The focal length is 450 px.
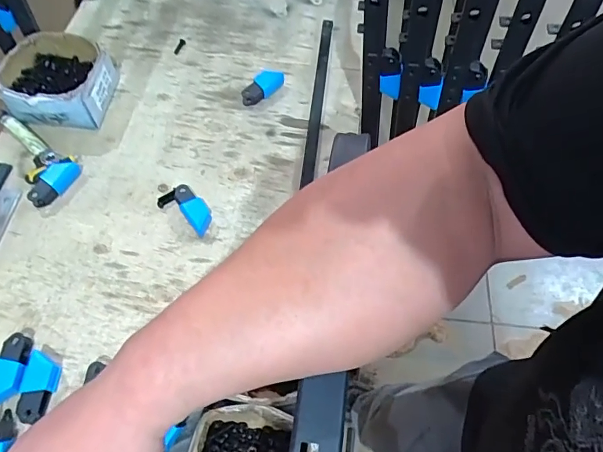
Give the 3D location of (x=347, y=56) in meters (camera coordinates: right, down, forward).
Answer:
(0.100, -0.372, 0.977)

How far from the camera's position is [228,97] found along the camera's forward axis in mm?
908

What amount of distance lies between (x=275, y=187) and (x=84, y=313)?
13.85 inches

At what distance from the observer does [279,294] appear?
238 millimetres

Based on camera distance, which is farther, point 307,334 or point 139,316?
point 139,316

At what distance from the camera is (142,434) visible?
0.24 meters

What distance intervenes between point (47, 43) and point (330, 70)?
578mm

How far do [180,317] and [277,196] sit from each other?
51.4 cm

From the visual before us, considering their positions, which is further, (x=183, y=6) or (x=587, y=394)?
(x=183, y=6)

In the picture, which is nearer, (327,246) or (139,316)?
(327,246)

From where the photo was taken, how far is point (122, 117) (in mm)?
875

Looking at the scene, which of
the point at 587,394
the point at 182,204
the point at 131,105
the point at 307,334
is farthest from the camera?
the point at 131,105

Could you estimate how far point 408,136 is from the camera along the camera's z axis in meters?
0.27

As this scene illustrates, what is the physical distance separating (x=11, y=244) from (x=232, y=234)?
0.35 metres

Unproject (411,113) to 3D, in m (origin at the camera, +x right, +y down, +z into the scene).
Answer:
(0.199, -0.204, 0.805)

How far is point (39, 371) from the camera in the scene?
575 millimetres

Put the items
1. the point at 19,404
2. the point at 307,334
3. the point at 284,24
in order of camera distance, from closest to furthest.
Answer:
the point at 307,334
the point at 19,404
the point at 284,24

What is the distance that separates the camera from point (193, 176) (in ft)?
2.54

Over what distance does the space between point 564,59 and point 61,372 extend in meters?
0.65

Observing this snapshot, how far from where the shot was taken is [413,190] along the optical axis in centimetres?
23.9

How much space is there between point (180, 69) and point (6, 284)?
1.815 ft

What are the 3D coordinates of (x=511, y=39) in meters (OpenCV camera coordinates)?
(0.273, -0.242, 0.581)

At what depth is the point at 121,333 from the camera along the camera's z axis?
24.83 inches
